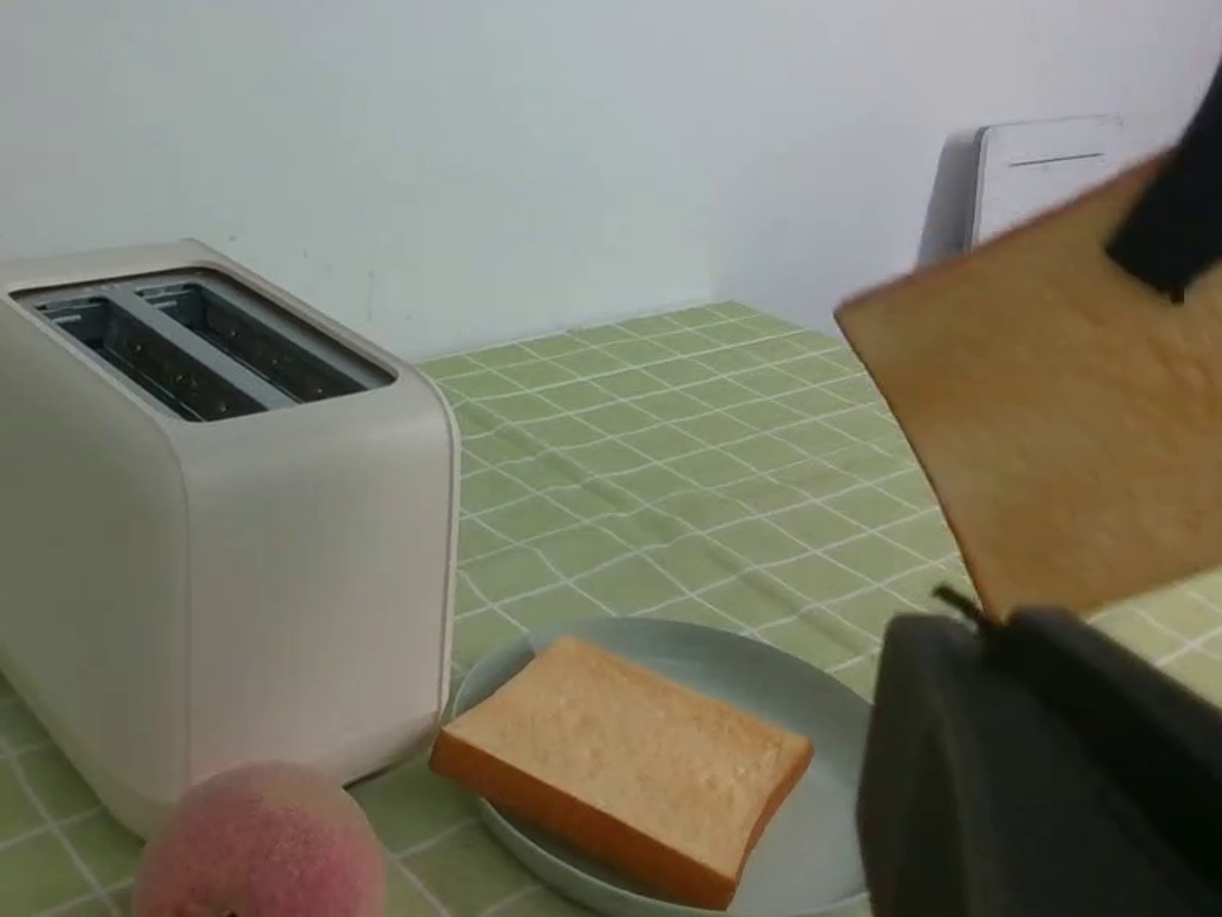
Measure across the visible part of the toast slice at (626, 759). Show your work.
True size ~ 11.1 cm
Endpoints: (499, 689), (760, 832)
Apparent size = sqrt((760 - 499)**2 + (832 - 689)**2) = 298 px
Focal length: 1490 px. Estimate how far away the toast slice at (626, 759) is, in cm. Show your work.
Distance = focal length * true size / apparent size = 1490 * 11.1 / 298 = 55.5 cm
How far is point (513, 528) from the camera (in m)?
0.820
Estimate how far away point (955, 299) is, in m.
0.487
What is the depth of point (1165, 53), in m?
1.550
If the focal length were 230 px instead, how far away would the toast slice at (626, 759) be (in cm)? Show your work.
Distance = focal length * true size / apparent size = 230 * 11.1 / 298 = 8.6 cm
